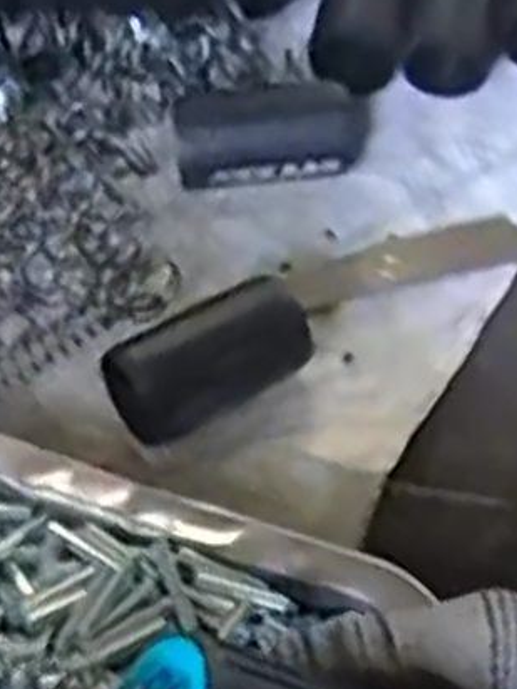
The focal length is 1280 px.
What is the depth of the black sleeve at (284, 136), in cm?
45.4
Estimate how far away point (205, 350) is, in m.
0.391
